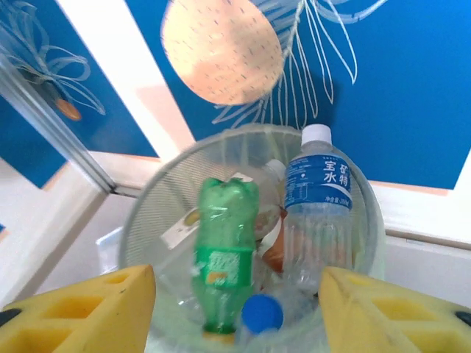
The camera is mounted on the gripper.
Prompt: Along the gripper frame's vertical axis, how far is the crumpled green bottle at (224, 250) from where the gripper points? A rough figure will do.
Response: 10 centimeters down

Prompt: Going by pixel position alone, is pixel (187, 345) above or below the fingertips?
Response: Below

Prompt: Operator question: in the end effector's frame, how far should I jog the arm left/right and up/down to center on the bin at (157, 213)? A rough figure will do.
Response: 10 centimeters left / 13 centimeters down

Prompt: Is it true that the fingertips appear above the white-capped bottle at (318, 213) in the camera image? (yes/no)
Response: No

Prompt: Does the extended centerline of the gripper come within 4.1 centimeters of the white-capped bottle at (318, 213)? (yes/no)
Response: No

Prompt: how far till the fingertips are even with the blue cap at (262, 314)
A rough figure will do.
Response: Approximately 8 centimeters

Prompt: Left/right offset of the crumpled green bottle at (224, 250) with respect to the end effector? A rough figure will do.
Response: 1 centimeter left

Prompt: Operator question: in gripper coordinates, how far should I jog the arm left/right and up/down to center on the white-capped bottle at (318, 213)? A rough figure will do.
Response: 7 centimeters right / 7 centimeters down

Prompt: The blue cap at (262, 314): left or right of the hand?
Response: Right

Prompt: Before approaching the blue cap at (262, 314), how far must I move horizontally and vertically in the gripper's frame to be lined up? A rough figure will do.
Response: 2 centimeters right / 12 centimeters down

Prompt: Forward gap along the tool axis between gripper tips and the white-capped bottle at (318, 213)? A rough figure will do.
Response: Approximately 14 centimeters

